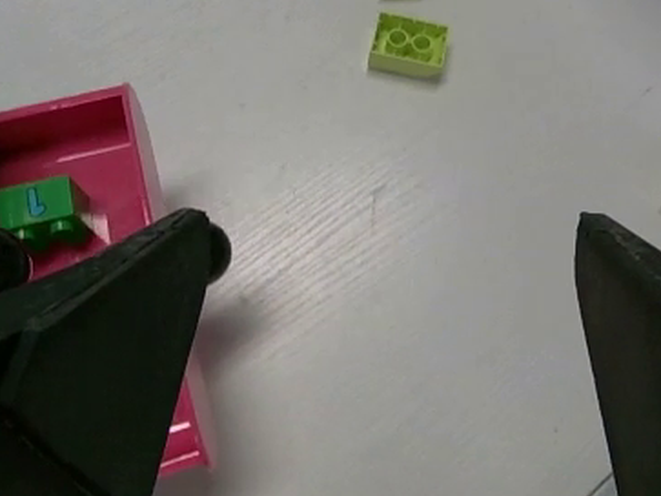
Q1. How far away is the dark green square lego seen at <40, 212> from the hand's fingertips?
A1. 22.2 centimeters

